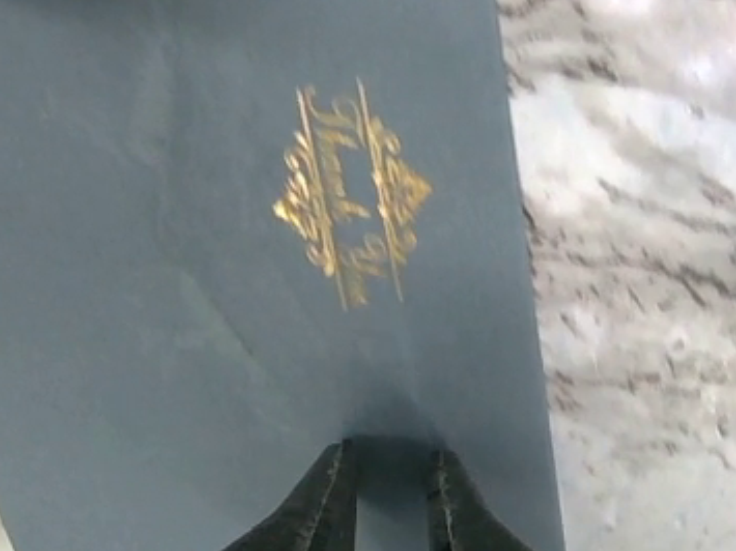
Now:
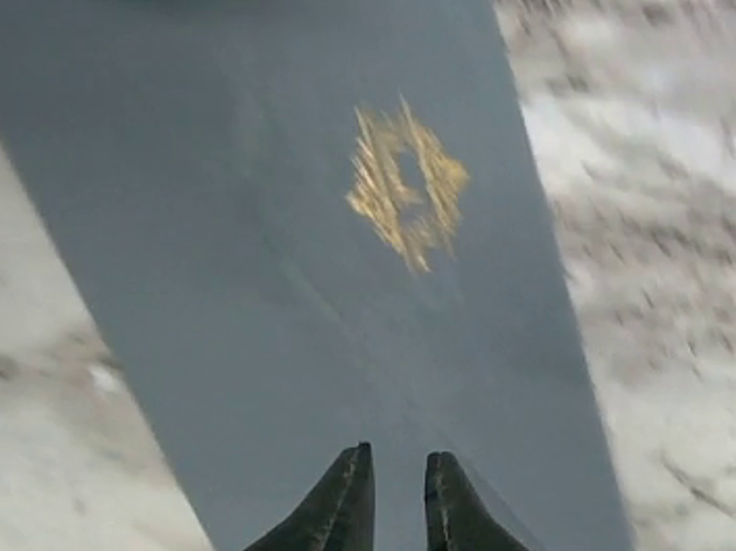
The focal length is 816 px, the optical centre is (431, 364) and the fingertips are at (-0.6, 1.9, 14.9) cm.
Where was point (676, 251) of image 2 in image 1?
[712, 301]
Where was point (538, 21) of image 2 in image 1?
out of view
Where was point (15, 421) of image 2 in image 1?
out of view
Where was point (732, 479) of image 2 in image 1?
out of view
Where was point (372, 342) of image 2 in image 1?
[286, 397]
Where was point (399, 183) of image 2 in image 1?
[340, 188]
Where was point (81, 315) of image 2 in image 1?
out of view
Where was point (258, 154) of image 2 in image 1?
[164, 135]
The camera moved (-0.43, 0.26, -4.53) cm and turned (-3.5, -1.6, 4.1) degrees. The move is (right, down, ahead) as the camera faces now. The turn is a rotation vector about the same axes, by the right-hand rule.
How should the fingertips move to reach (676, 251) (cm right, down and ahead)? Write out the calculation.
Same point in image 1: (712, 301)
Lens distortion: small
Corrected for the turn = (712, 301) rotated by (3.5, 1.6, -4.1) degrees = (733, 229)
Disparity in x = 733 - 676 = 57 px
Pixels from centre = 733 - 431 = 302 px
Depth = (focal length * move right - pixels from centre * move ahead) / disparity = (816 * (-0.43) - 302 * (-4.53)) / 57 = (-350.88 - (-1368.06)) / 57 = 1017.18 / 57 = 17.8 cm
Right of the camera = (x - centre x) * depth / focal length = (676 - 431) * 17.8 / 816 = 5.3 cm
Down from the camera = (y - centre y) * depth / focal length = (251 - 364) * 17.8 / 816 = -2.5 cm
Offset = (right, down, depth) - fingertips = (5.3, -2.5, 17.8) - (-0.6, 1.9, 14.9) = (5.9, -4.4, 2.9) cm
Between the fingers? no
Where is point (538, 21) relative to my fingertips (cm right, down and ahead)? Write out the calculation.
Same point in image 1: out of view, so can't triangulate
Depth by eye: about 15.9 cm
Right of the camera = (x - centre x) * depth / focal length = (538 - 431) * 15.9 / 816 = 2.1 cm
Down from the camera = (y - centre y) * depth / focal length = (21 - 364) * 15.9 / 816 = -6.7 cm
Offset = (right, down, depth) - fingertips = (2.1, -6.7, 15.9) - (-0.6, 1.9, 14.9) = (2.7, -8.6, 1.0) cm
Between the fingers? no
